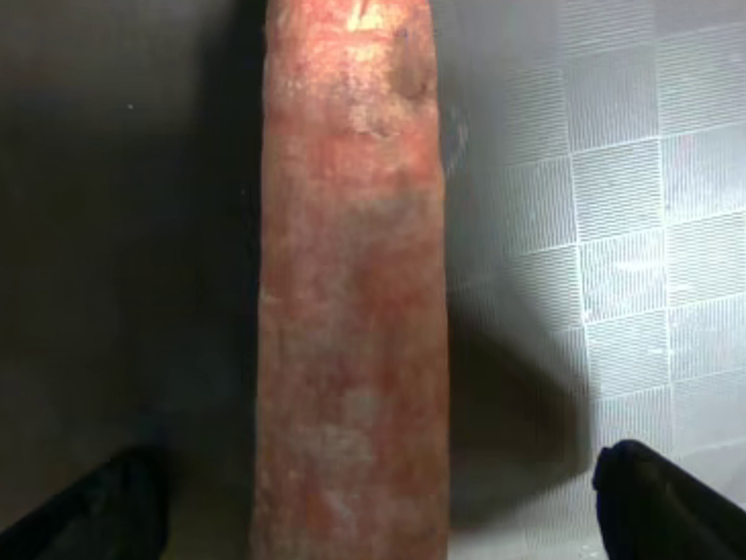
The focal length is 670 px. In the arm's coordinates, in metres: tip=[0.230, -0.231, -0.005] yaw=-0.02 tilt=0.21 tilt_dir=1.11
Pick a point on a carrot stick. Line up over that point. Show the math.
Carrot stick: pixel (352, 467)
Where the gripper would land: (370, 476)
Error right in the image ≈ -0.004 m
Error up in the image ≈ 0.015 m
Image right, in the arm's axes = (cos(yaw), sin(yaw)) = (cos(-0.02), sin(-0.02)) = (1.000, -0.020)
Image up, in the arm's axes = (-sin(yaw), cos(yaw)) = (0.020, 1.000)
Move = error right × image right + error up × image up = -0.004 × (1.000, -0.020) + 0.015 × (0.020, 1.000) = (-0.004, 0.015) m
New position = tip + move = (0.230, -0.231) + (-0.004, 0.015) = (0.226, -0.216) m
Distance to move = √((-0.004)² + 0.015²) = 0.016 m
Lined up before moving (within 0.02 m)? 0.016 < 0.02, so yes
